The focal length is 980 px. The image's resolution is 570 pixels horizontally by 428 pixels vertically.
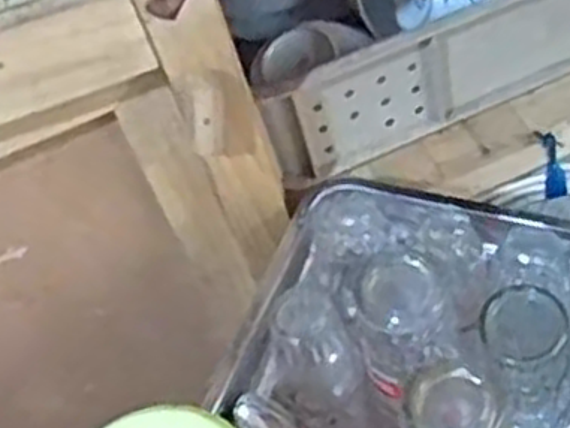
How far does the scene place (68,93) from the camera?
2.291 feet

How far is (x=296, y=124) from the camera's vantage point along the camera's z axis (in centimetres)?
86.4

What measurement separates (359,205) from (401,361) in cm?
13.4

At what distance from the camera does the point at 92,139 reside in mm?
786

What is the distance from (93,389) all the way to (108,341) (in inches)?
2.64

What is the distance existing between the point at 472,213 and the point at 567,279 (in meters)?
0.12

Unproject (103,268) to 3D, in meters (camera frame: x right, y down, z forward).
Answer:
(-0.149, 0.044, 0.895)

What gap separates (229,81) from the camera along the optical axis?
0.73m

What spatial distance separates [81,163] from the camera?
31.54 inches

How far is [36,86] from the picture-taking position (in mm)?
686

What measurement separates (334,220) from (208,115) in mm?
124

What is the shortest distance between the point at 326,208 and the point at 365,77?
0.16 m

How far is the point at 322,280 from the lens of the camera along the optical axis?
2.600ft

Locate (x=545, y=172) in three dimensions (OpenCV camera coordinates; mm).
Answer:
(258, -39, 950)

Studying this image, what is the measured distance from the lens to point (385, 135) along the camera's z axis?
0.93 m

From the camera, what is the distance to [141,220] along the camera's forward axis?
0.87 meters

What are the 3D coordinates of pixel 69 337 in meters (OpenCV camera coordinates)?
(-0.185, 0.107, 0.948)
